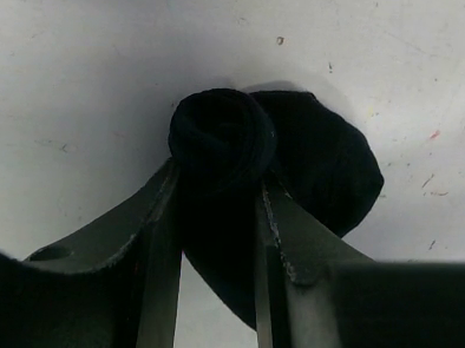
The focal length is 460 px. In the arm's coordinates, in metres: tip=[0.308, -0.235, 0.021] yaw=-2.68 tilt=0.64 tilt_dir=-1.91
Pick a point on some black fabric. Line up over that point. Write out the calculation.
Black fabric: pixel (231, 136)
Spot straight below the gripper: (220, 169)
Offset right in the image ≈ 0.001 m
Offset up in the image ≈ 0.015 m
Image right, in the arm's axes = (cos(yaw), sin(yaw)) = (cos(-2.68), sin(-2.68)) = (-0.895, -0.445)
Image up, in the arm's axes = (-sin(yaw), cos(yaw)) = (0.445, -0.895)
Move = offset right · image right + offset up · image up = 0.001 · (-0.895, -0.445) + 0.015 · (0.445, -0.895) = (0.006, -0.014) m
New position = tip + move = (0.308, -0.235) + (0.006, -0.014) = (0.314, -0.249) m
Distance to move = √(0.006² + (-0.014)²) = 0.015 m
Lined up before moving (within 0.02 m)? 0.015 < 0.02, so yes
